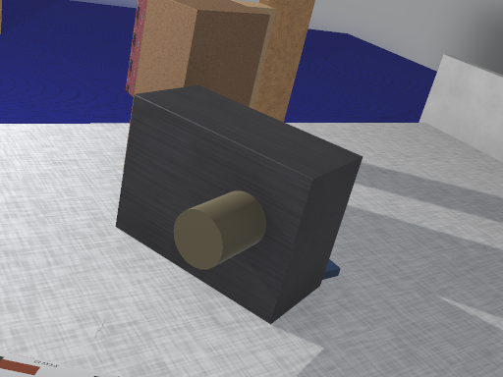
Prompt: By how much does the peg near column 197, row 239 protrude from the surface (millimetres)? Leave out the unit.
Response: 45

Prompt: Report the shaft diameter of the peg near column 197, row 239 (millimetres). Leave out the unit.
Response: 36

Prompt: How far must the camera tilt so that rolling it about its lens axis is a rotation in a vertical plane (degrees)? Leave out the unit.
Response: 24

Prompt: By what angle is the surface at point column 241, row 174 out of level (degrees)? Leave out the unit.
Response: 90

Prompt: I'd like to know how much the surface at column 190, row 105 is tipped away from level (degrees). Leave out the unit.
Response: 0

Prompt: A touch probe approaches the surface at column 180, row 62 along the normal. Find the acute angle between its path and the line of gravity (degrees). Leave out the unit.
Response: 90

